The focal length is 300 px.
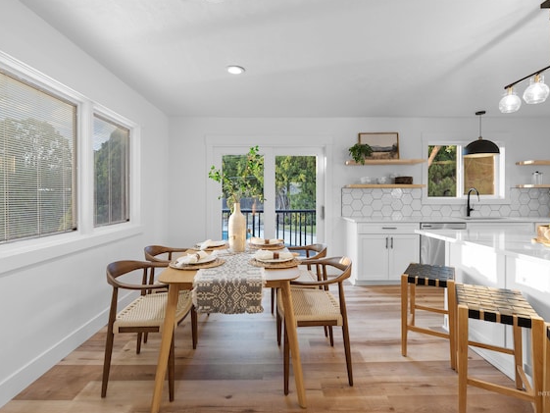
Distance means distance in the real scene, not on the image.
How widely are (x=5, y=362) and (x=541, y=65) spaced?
175 inches

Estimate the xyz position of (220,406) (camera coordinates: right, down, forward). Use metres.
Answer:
(-0.30, 1.09, 1.65)

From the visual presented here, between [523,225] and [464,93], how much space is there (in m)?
1.91

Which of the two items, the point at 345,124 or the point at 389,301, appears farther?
the point at 345,124

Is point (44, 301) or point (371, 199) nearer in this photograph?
point (44, 301)

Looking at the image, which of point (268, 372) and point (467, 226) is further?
point (467, 226)

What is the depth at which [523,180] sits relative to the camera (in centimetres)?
447

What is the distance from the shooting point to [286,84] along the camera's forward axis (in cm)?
308

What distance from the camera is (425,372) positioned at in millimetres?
1986

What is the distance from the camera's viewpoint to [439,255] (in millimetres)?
3839

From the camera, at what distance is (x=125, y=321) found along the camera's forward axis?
1655mm

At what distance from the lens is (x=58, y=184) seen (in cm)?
225

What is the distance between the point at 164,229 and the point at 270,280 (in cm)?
302

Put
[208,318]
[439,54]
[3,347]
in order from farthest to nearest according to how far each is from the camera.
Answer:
1. [208,318]
2. [439,54]
3. [3,347]

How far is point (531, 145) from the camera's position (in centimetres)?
447

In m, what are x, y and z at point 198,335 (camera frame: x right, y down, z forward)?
(-0.63, 1.06, 2.50)

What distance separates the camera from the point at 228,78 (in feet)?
9.58

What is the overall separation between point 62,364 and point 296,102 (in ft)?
10.9

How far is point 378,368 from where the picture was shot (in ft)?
6.65

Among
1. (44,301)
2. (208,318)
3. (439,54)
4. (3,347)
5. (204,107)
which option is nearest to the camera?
(3,347)

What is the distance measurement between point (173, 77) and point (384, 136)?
296 cm

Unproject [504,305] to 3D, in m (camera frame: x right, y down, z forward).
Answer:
(1.14, 0.49, 1.51)

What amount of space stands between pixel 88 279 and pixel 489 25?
345cm
